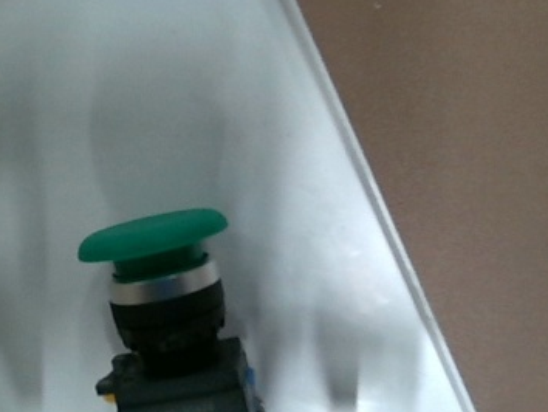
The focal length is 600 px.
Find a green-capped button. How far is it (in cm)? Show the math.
Position in the image: (152, 247)
Opposite edges: (89, 261), (220, 231)
Size in the image = sqrt((220 - 89)^2 + (261 - 231)^2) = 134 px
Actual size: about 3.5 cm
Distance = focal length * actual size / size in the image = 600 * 3.5 / 134 = 15.7 cm
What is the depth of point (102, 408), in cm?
18.7
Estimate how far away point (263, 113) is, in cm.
17.5
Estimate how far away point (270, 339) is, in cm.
18.0
